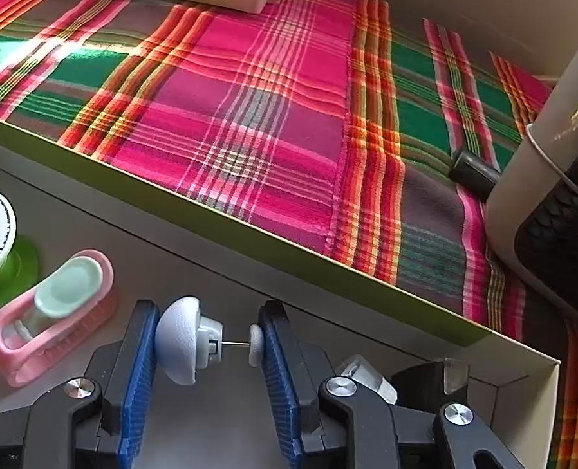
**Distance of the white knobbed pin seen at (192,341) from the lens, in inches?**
3.9 in.

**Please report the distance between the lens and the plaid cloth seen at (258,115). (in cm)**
18.9 cm.

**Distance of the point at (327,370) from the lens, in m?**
0.091 m.

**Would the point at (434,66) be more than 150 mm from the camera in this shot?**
Yep.

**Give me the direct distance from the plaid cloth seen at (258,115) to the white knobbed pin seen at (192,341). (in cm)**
12.5 cm.

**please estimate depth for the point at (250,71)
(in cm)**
20.8 cm.

